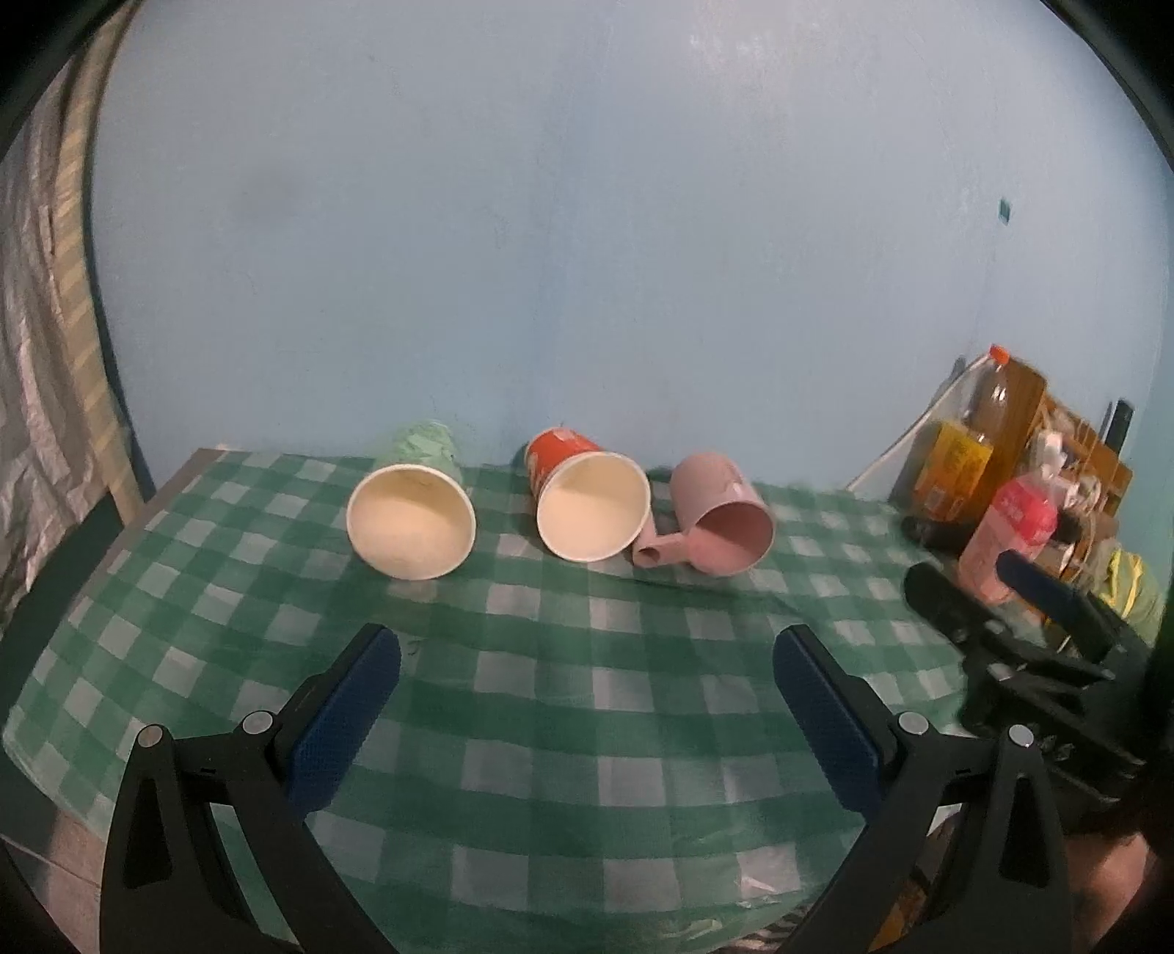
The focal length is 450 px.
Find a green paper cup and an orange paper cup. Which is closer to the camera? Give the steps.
Green paper cup: at (409, 514), depth: about 31.9 cm
Orange paper cup: at (593, 494), depth: about 36.7 cm
Comparison: 31.9 < 36.7
Closer to the camera: green paper cup
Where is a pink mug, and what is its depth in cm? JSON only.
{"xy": [719, 538], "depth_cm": 37.3}
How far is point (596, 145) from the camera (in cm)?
29.0
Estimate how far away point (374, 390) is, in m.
0.384
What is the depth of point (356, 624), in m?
0.250
